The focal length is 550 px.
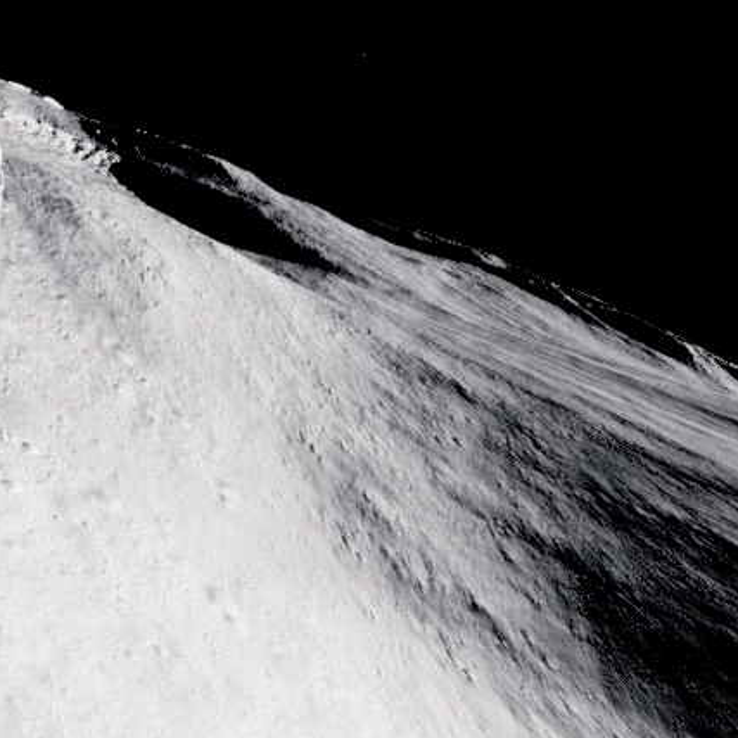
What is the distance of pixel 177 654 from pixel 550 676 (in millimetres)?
26294

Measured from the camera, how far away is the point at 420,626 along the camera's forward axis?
29101 mm

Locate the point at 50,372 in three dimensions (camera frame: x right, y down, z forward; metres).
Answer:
(-13.30, 0.16, 22.72)

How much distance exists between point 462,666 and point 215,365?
75.5 feet

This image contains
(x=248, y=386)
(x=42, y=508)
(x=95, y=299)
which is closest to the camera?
(x=42, y=508)

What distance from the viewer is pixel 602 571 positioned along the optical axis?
147 ft

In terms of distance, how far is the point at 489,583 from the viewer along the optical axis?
3686 centimetres

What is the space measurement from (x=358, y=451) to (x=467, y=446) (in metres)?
17.7

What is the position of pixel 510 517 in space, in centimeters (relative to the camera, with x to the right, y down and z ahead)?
(1175, 1242, 4641)

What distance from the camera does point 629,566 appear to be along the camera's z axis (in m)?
47.2

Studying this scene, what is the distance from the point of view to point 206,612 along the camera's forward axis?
641 inches

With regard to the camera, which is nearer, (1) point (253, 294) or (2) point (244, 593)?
(2) point (244, 593)

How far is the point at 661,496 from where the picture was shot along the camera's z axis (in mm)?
63598

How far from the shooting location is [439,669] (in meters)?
26.3

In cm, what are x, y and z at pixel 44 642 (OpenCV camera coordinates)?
(-617, 518, 1030)

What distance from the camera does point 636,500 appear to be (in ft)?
198

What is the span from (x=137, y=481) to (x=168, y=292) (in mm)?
21862

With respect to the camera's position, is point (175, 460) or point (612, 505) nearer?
point (175, 460)

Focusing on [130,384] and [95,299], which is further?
[95,299]

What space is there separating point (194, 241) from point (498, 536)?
39910 millimetres

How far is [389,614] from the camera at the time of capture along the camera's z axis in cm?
2799

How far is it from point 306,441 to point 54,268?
18.5 m

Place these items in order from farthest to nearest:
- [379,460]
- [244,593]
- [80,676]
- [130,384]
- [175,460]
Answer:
[379,460] → [130,384] → [175,460] → [244,593] → [80,676]
